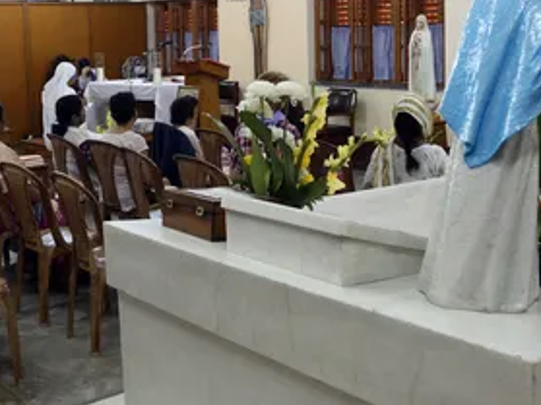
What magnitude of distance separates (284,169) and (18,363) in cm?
192

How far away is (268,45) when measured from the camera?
9.63 meters

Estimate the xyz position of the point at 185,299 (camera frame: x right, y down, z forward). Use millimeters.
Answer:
(-209, 235, 2034)

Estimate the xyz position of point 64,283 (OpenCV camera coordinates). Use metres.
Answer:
(-1.19, 0.47, 4.77)

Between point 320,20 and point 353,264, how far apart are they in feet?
25.6

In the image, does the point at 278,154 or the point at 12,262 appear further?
the point at 12,262

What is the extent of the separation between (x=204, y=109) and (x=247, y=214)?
6.42 metres

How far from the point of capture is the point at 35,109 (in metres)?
10.9

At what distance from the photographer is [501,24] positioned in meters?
1.52

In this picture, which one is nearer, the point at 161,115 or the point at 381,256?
the point at 381,256

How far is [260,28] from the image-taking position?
9640 mm

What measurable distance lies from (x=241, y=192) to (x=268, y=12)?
7.82m

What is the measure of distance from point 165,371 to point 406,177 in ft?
5.52

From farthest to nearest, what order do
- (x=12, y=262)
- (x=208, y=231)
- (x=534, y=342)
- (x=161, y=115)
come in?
(x=161, y=115) > (x=12, y=262) > (x=208, y=231) > (x=534, y=342)

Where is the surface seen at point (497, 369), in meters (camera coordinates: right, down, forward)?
(0.37, 0.27, 1.36)

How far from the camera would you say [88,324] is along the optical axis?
4067 mm

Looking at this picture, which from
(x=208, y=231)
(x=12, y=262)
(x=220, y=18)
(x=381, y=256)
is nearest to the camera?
(x=381, y=256)

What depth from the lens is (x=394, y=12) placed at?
8347mm

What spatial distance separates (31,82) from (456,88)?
10003mm

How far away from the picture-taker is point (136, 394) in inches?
93.0

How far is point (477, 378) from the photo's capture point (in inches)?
54.8

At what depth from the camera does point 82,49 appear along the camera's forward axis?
1132 centimetres

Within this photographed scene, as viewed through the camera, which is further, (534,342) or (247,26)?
(247,26)
